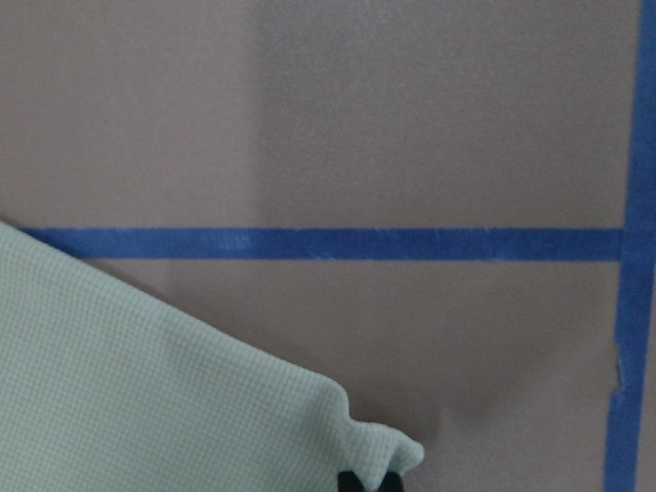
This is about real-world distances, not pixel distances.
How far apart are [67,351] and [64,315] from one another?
12 millimetres

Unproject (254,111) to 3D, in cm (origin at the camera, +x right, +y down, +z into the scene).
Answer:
(-2.3, -4.1, 14.4)

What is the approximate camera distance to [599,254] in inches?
5.57

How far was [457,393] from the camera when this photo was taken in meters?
0.15

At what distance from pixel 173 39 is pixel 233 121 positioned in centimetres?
3.0

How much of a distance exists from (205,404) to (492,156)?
0.12 meters

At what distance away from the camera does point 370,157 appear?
0.14 metres

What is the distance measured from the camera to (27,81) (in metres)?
0.15

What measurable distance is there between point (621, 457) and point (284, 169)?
0.460ft

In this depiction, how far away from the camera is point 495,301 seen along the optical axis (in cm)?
14.6

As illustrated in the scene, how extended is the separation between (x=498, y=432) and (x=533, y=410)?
0.043ft

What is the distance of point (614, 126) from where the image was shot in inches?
5.36

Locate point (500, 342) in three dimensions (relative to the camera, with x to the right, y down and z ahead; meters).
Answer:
(0.053, 0.031, 0.148)

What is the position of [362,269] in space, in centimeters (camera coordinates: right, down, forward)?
(1.0, 0.8, 14.8)

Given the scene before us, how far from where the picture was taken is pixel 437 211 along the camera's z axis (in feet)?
0.47

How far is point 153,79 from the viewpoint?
146mm

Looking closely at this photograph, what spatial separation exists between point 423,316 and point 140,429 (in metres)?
0.10

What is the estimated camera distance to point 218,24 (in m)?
0.14
